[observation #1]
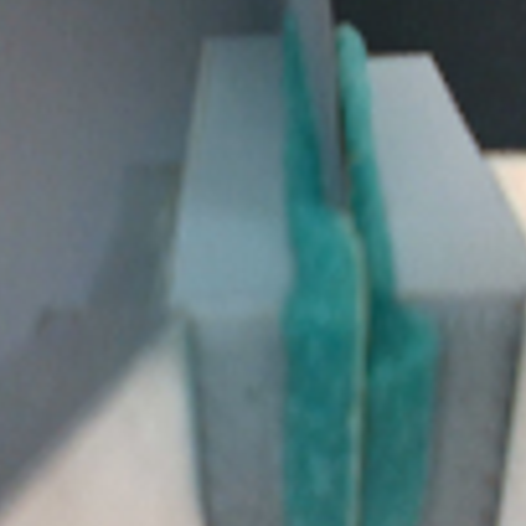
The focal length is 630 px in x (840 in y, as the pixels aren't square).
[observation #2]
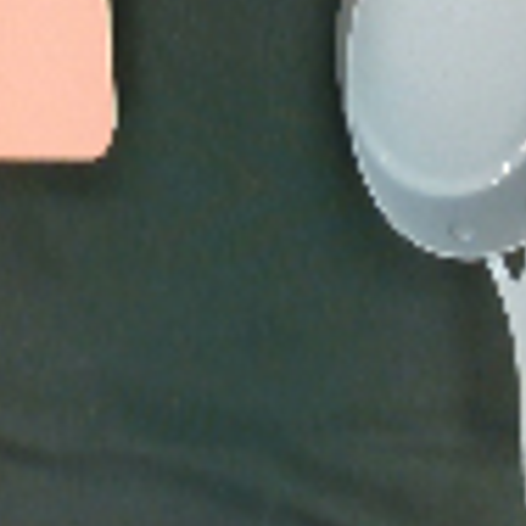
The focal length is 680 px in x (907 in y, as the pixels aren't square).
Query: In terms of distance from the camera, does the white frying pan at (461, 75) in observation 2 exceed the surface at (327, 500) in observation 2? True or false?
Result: false
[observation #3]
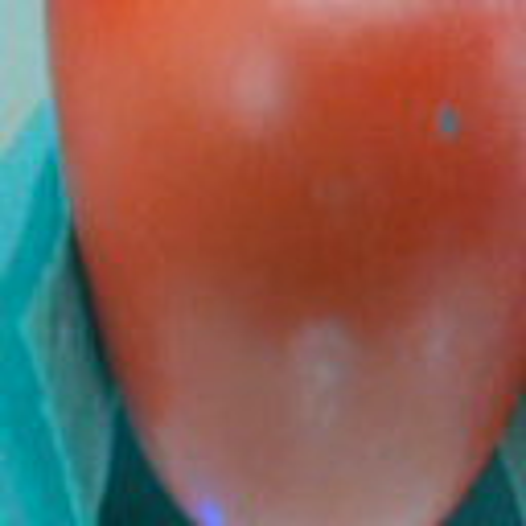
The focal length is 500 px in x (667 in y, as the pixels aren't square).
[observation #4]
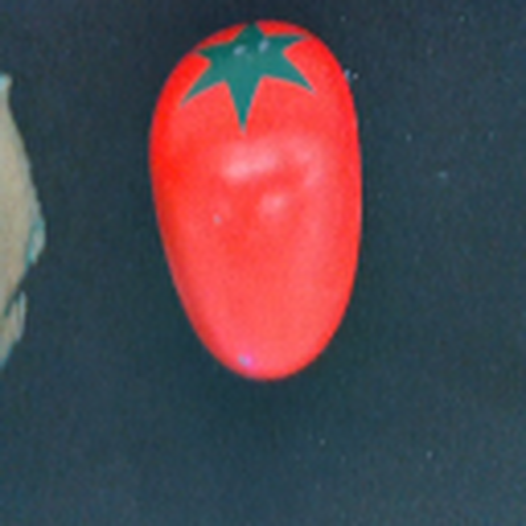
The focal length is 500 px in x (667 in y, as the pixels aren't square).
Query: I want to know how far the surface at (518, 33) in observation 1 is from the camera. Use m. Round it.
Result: Maybe 0.20 m.
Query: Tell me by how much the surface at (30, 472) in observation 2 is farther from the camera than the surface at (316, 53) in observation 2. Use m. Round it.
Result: The surface at (30, 472) in observation 2 is 0.05 m farther back.
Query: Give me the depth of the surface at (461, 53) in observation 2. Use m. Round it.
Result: Maybe 0.31 m.
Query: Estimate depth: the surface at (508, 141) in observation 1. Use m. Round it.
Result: The depth is 0.21 m.
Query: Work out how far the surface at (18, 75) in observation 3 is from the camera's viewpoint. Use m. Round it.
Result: 0.16 m or so.
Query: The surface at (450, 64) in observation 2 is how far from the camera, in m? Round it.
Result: Its depth is about 0.31 m.
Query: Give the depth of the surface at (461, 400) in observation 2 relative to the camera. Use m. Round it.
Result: 0.36 m or so.
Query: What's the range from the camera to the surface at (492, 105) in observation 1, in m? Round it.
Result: Roughly 0.20 m from the viewpoint.
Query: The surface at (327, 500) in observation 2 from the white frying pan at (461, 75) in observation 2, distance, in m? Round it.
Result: It comes to 0.18 m.
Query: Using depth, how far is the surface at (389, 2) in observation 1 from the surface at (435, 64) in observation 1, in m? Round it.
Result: It comes to 0.02 m.
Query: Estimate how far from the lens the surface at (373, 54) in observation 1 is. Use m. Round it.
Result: The depth is 0.20 m.
